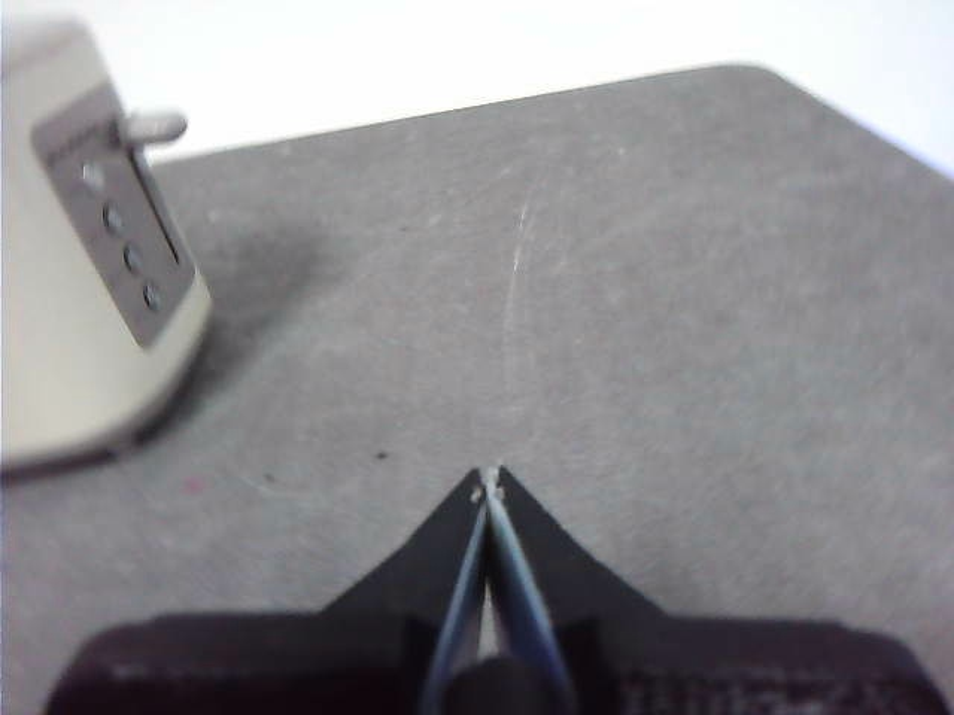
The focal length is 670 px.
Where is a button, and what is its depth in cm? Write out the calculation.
Location: (155, 130)
Edges: (120, 132), (183, 127)
Apparent span = √((183 - 120)² + (132 - 127)²) = 63 px
Real span ≈ 2.9 cm
Depth = focal length · real span / apparent span = 670 · 2.9 / 63 = 30.8 cm
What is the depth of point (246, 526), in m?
0.290
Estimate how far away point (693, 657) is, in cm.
5.4
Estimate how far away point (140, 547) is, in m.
0.290
